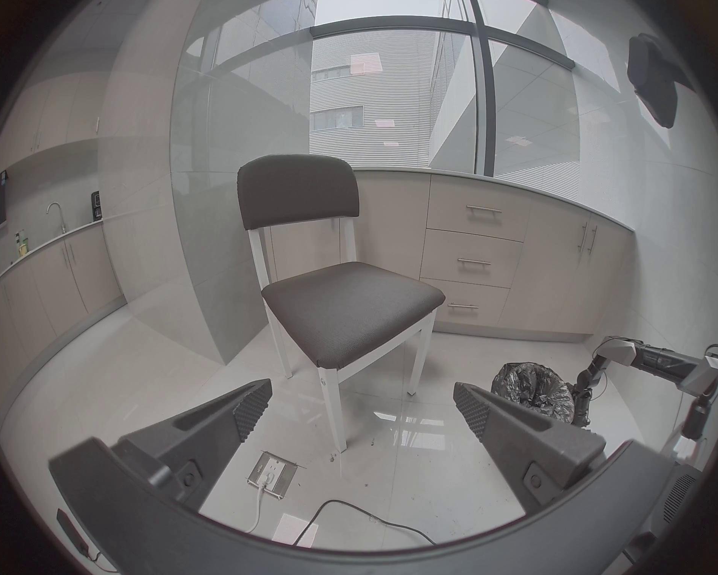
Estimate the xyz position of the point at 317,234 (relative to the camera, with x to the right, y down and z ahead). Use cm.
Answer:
(-19.3, -25.0, 88.6)

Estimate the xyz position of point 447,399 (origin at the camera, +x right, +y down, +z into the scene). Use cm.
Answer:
(34.3, 43.2, 65.5)

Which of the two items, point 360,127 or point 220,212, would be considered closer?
point 220,212

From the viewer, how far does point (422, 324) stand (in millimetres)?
461

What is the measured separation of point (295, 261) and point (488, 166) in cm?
124.6

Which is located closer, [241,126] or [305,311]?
[305,311]

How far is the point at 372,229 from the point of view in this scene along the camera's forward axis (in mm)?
828

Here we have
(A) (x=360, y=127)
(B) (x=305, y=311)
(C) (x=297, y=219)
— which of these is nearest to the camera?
(B) (x=305, y=311)

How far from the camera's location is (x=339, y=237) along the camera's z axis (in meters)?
0.874

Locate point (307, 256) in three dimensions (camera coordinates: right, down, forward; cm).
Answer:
(-25.7, -15.4, 94.5)

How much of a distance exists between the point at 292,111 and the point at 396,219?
999 millimetres

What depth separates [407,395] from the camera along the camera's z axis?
2.228 ft

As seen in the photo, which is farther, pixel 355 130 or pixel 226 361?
pixel 355 130

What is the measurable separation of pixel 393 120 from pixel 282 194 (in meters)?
1.139

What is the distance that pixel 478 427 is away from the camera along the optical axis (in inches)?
2.64

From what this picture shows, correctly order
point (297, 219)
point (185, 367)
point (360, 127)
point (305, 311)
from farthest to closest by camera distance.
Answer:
point (360, 127)
point (185, 367)
point (297, 219)
point (305, 311)

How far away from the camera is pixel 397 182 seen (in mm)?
719

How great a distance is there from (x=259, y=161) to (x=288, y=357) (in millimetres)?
781

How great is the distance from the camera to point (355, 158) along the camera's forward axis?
4.029 ft

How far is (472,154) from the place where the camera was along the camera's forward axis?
3.337 feet

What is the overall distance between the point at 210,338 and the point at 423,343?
2.723 ft

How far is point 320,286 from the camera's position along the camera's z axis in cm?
50.5

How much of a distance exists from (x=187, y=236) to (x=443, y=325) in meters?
1.218
